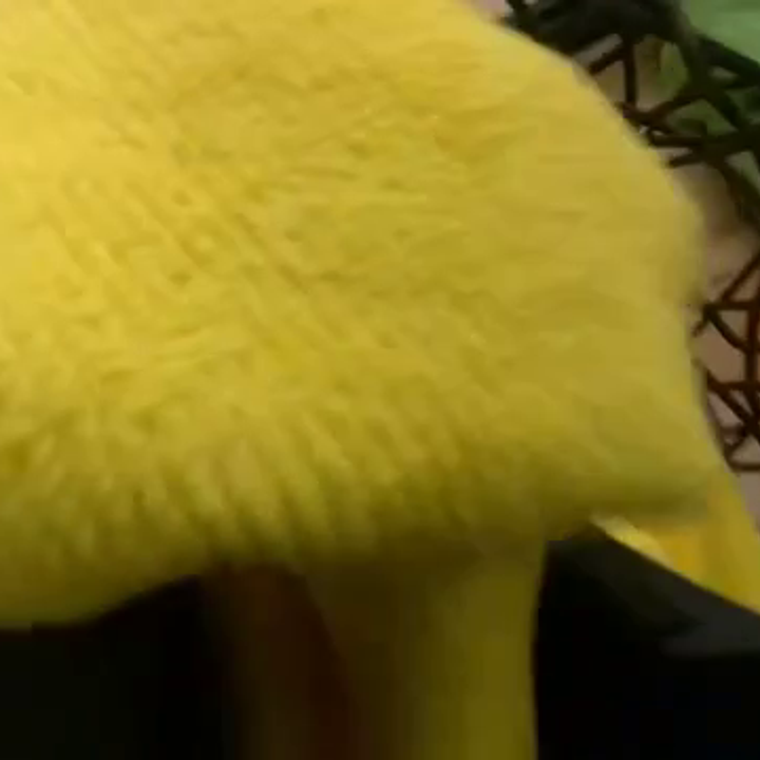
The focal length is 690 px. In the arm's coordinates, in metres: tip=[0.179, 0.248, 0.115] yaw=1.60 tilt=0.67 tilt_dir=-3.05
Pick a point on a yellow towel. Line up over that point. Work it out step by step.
Yellow towel: pixel (440, 621)
Going straight down, the gripper lands at: (369, 505)
Offset right in the image ≈ 0.005 m
Offset up in the image ≈ -0.017 m
Image right, in the arm's axes = (cos(yaw), sin(yaw)) = (cos(1.60), sin(1.60)) = (-0.029, 1.000)
Image up, in the arm's axes = (-sin(yaw), cos(yaw)) = (-1.000, -0.029)
Move = offset right * image right + offset up * image up = 0.005 * (-0.029, 1.000) + (-0.017) * (-1.000, -0.029) = (0.017, 0.005) m
New position = tip + move = (0.179, 0.248) + (0.017, 0.005) = (0.196, 0.253) m
Distance to move = sqrt(0.017^2 + 0.005^2) = 0.018 m
Lined up before moving (within 0.02 m)? 0.018 < 0.02, so yes
